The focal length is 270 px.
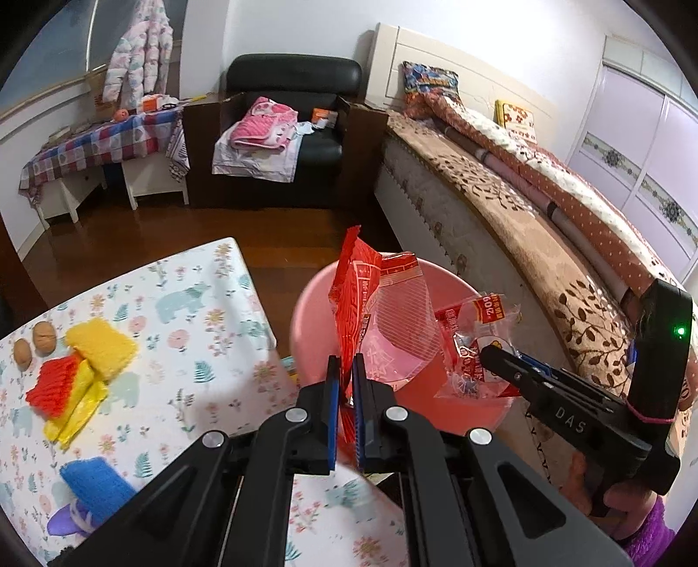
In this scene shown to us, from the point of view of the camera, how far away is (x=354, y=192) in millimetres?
1232

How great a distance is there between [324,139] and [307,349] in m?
1.15

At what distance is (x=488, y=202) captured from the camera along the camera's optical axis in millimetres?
577

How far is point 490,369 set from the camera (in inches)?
6.84

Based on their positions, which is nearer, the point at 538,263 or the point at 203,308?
the point at 203,308

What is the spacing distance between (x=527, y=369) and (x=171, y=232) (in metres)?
1.35

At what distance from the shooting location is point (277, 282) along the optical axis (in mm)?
952

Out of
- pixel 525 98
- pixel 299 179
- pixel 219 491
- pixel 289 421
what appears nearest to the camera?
pixel 219 491

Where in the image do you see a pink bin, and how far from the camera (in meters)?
(314, 301), 0.249 meters

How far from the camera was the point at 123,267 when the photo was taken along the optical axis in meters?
0.86

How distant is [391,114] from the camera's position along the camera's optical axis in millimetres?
1200

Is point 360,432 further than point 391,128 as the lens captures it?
No

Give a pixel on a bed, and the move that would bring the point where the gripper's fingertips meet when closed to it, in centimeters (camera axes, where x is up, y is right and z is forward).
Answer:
(523, 227), offset (19.6, 41.5, 38.7)

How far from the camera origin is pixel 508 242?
1.616 feet

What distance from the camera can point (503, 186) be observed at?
2.213 ft

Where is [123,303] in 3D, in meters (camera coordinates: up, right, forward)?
(-0.009, -0.253, 0.227)

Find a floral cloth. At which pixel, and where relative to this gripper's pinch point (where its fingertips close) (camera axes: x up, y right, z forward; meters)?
(183, 349), offset (-0.016, -0.155, 0.088)

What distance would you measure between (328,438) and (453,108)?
1397 millimetres

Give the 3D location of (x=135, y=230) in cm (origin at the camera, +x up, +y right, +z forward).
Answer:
(32.6, -105.7, 101.4)

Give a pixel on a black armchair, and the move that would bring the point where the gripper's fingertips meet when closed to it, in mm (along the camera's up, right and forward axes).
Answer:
(292, 131), offset (765, -240, 884)

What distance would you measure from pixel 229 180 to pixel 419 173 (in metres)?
0.84
